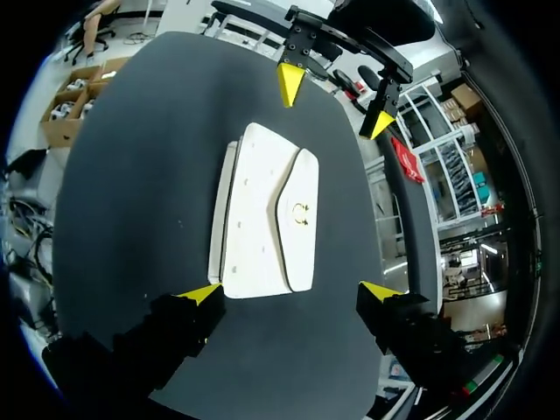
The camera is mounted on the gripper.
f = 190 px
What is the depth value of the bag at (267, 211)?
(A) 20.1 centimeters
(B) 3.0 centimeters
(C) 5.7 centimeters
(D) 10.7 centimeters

A

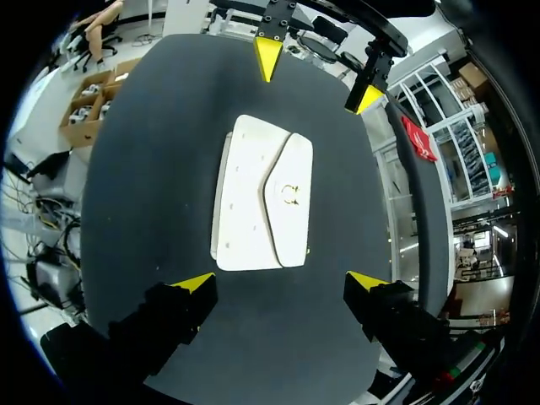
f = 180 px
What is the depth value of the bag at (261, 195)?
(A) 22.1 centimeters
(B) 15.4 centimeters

A

